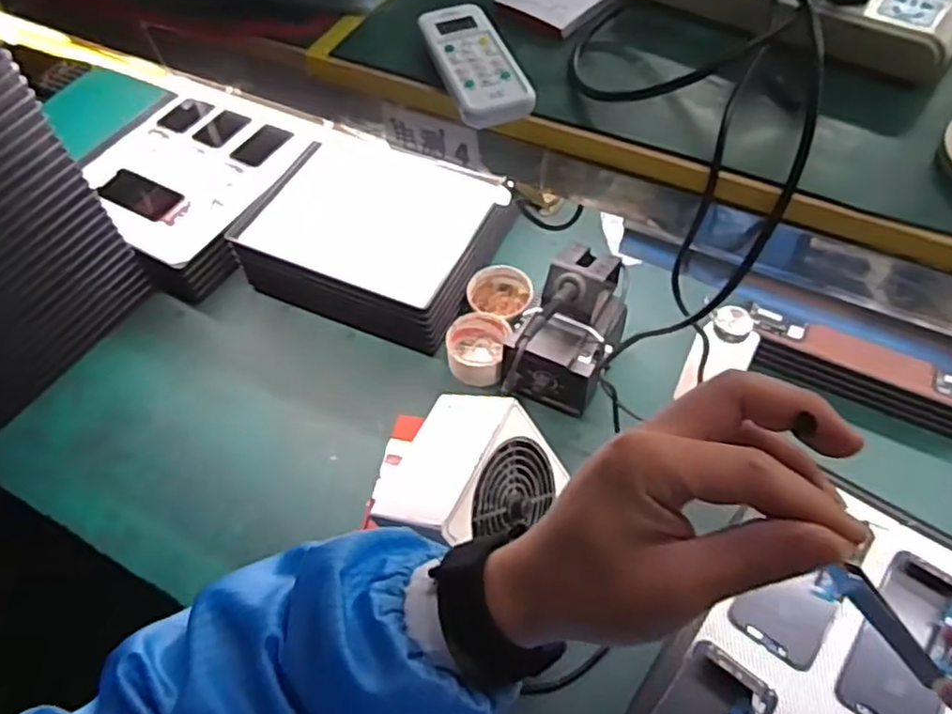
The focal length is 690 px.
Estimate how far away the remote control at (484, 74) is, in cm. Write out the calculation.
Edges: (448, 7), (507, 123)
Actual size across the line of sight ≈ 9.0 cm
Size in the image = sqrt((507 - 448)^2 + (123 - 7)^2) = 130 px
Depth = focal length * actual size / size in the image = 690 * 9.0 / 130 = 47.8 cm
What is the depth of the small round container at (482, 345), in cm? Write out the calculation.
Edges: (477, 311), (477, 388)
Actual size across the line of sight ≈ 10.0 cm
Size in the image = 388 - 311 = 77 px
Depth = focal length * actual size / size in the image = 690 * 10.0 / 77 = 89.6 cm
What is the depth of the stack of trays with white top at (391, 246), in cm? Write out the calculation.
Edges: (231, 233), (455, 318)
Actual size across the line of sight ≈ 34.2 cm
Size in the image = sqrt((455 - 231)^2 + (318 - 233)^2) = 240 px
Depth = focal length * actual size / size in the image = 690 * 34.2 / 240 = 98.3 cm
